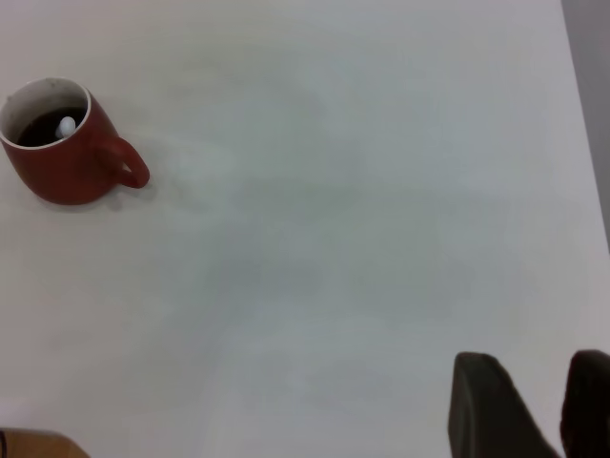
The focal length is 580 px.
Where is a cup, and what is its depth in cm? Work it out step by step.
Pixel: (62, 168)
Edge pixels: (24, 182), (108, 116)
Size in the image = √((108 - 24)² + (182 - 116)²) = 107 px
Actual size ≈ 9.8 cm
Depth = focal length × actual size / size in the image = 580 × 9.8 / 107 = 53.1 cm
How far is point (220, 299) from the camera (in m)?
0.509
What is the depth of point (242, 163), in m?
0.579
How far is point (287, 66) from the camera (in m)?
0.643
